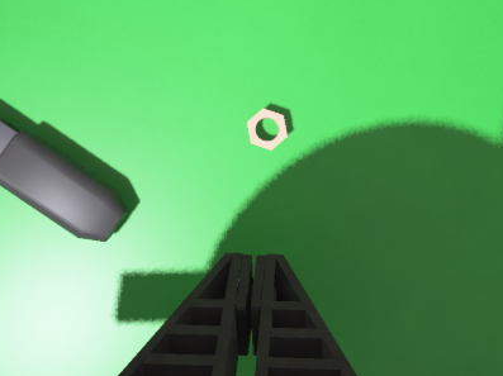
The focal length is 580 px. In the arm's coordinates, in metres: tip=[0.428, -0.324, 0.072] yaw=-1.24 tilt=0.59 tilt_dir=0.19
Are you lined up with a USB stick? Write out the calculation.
USB stick: at (42, 176)
Spot straight below the gripper: (254, 254)
Error right in the image ≈ -0.052 m
Error up in the image ≈ 0.021 m
Image right, in the arm's axes = (cos(yaw), sin(yaw)) = (cos(-1.24), sin(-1.24)) = (0.325, -0.946)
Image up, in the arm's axes = (-sin(yaw), cos(yaw)) = (0.946, 0.325)
Move = error right × image right + error up × image up = -0.052 × (0.325, -0.946) + 0.021 × (0.946, 0.325) = (0.003, 0.056) m
Goal = tip + move = (0.428, -0.324) + (0.003, 0.056) = (0.431, -0.268) m
Length of the move = √(0.003² + 0.056²) = 0.056 m
Lined up (within 0.02 m)? 0.056 ≥ 0.02, so no
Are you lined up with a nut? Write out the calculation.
Nut: at (276, 120)
Spot straight below the gripper: (254, 254)
Error right in the image ≈ 0.005 m
Error up in the image ≈ 0.036 m
Image right, in the arm's axes = (cos(yaw), sin(yaw)) = (cos(-1.24), sin(-1.24)) = (0.325, -0.946)
Image up, in the arm's axes = (-sin(yaw), cos(yaw)) = (0.946, 0.325)
Move = error right × image right + error up × image up = 0.005 × (0.325, -0.946) + 0.036 × (0.946, 0.325) = (0.036, 0.007) m
Goal = tip + move = (0.428, -0.324) + (0.036, 0.007) = (0.464, -0.317) m
Length of the move = √(0.036² + 0.007²) = 0.037 m
Lined up (within 0.02 m)? 0.037 ≥ 0.02, so no
